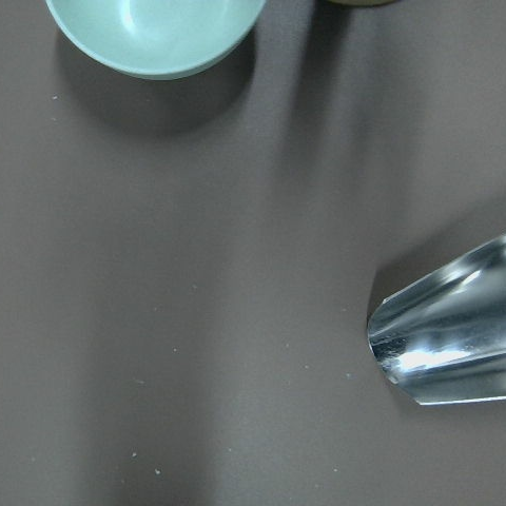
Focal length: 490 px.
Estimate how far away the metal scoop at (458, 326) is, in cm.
30.5
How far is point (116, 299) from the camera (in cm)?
32.8
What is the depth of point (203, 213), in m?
0.324
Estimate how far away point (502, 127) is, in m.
0.311
